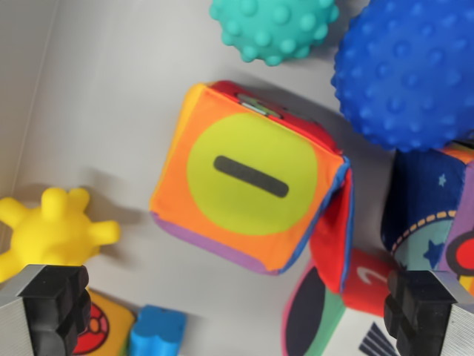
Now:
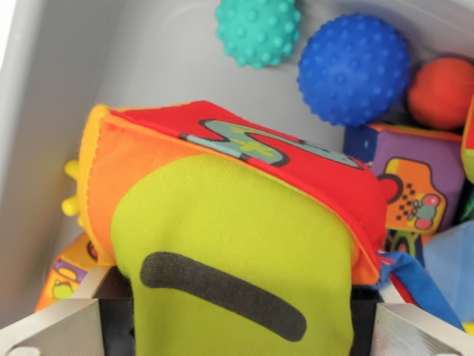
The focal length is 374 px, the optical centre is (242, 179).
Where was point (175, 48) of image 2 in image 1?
[155, 36]
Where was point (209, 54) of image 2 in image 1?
[204, 44]
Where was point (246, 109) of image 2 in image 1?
hidden
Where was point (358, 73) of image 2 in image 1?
[442, 70]
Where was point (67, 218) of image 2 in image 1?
hidden
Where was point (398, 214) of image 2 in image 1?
out of view
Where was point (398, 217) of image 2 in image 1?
out of view
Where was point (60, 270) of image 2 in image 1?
out of view
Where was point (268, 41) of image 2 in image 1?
[292, 20]
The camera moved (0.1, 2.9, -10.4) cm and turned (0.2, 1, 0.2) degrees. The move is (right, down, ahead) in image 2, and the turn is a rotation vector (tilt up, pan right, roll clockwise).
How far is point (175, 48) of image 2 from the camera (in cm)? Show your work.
Same point in image 1: (155, 36)
Lens distortion: small
Corrected for the turn = (155, 36) rotated by (-0.2, -1, -0.2) degrees = (148, 37)
Shift in x = 148 - 175 = -27 px
Pixels from centre = 148 - 242 = -94 px
Depth = (focal length × move right - pixels from centre × move ahead) / shift = (374 × 0.1 - (-94) × (-10.4)) / (-27) = (37.4 - 977.6) / (-27) = -940.2 / (-27) = 34.8 cm
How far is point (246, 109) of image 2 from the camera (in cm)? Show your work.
Same point in image 1: hidden, so can't triangulate
Estimated depth ≈ 35.5 cm
